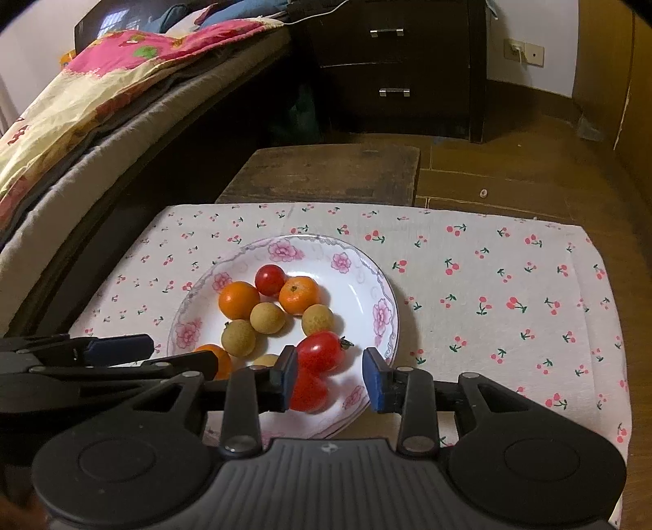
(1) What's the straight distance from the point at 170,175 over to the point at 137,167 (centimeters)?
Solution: Close to 6.9 centimeters.
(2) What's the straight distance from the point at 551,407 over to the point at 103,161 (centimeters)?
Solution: Close to 57.0 centimeters.
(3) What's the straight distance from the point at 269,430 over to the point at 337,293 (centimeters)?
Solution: Close to 12.3 centimeters.
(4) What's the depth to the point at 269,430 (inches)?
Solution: I'd estimate 7.6 inches.
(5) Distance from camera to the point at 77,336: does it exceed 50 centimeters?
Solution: No
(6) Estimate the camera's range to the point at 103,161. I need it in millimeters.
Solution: Looks like 315 millimeters.
